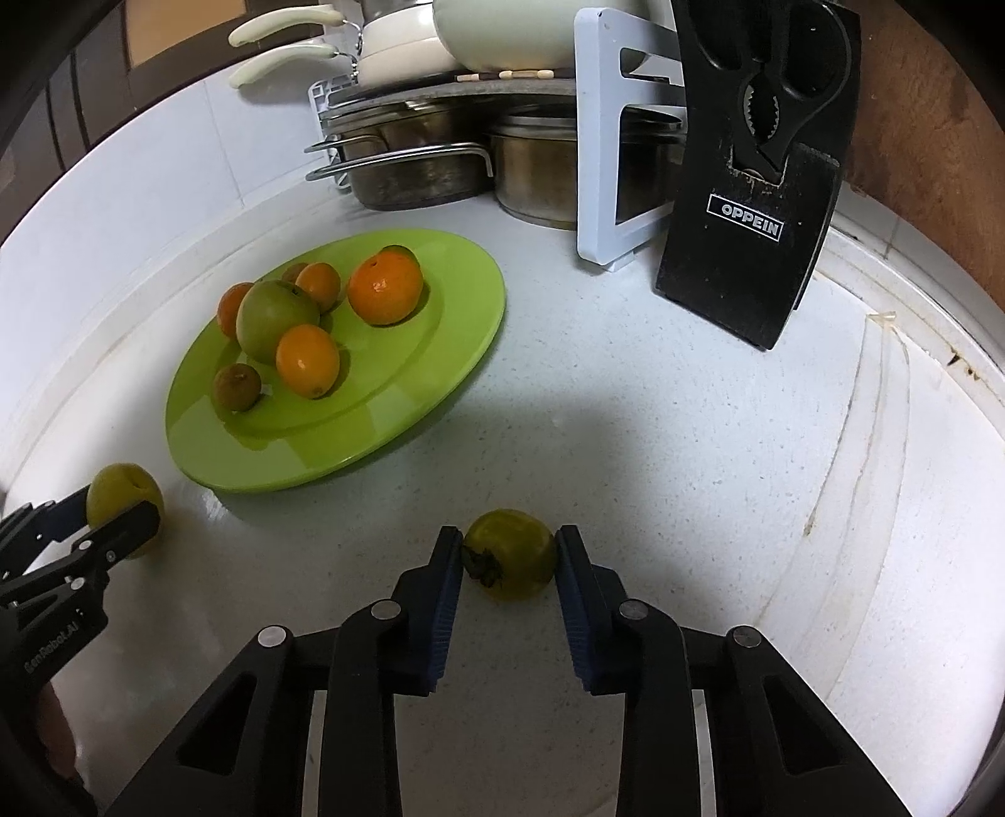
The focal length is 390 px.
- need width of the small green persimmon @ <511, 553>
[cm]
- 2.8 centimetres
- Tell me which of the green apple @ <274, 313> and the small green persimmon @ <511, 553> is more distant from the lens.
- the green apple
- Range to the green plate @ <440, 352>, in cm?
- 17.5 centimetres
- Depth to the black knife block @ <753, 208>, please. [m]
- 0.139 metres
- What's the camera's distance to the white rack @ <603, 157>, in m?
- 0.159 metres
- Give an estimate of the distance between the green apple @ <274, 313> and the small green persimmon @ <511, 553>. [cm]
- 16.5 centimetres
